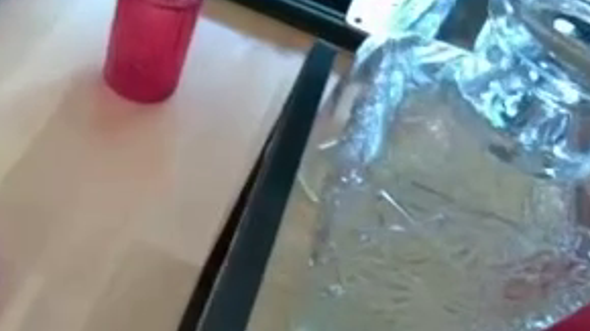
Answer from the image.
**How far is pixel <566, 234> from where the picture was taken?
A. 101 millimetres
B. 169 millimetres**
B

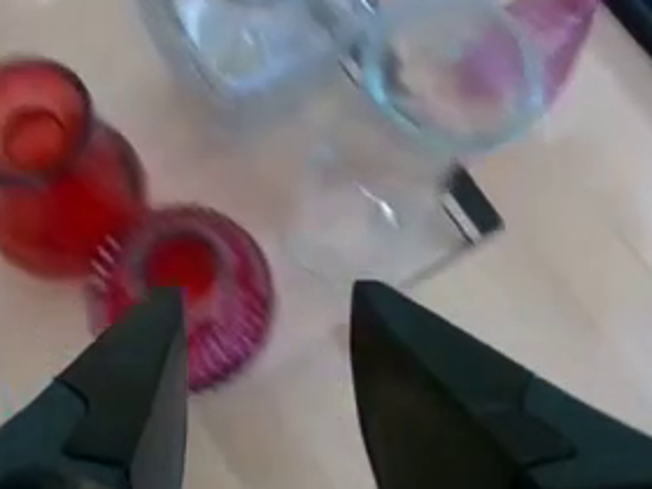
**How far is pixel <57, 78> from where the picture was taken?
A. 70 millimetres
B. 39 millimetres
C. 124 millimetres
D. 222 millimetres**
D

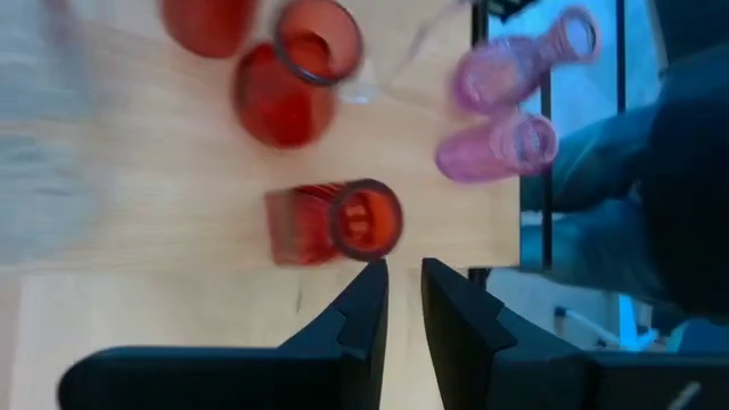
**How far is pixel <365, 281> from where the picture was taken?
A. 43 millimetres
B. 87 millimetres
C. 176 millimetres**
B

